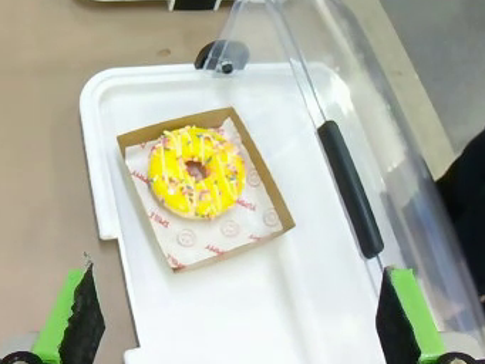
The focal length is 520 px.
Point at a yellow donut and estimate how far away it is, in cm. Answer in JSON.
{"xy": [194, 162], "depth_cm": 48.7}
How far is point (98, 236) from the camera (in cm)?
43.2
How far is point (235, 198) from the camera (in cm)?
48.4
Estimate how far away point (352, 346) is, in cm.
46.0
